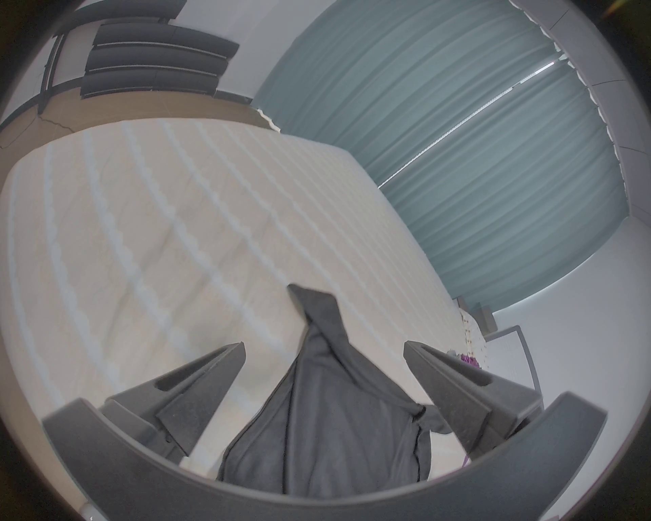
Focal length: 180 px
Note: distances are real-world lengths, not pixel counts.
- est. distance pixel (294,177) to pixel (346,372): 43.9 cm.
- pixel (346,372) depth estimate: 24.0 cm.
- pixel (294,177) depth from viewpoint: 42.3 cm.
- greater camera distance (pixel (427,336), pixel (328,140)): Pixel (328,140).
- estimated depth of pixel (297,106): 130.5 cm.
- pixel (426,134) depth: 102.0 cm.
- camera depth of pixel (214,123): 31.3 cm.
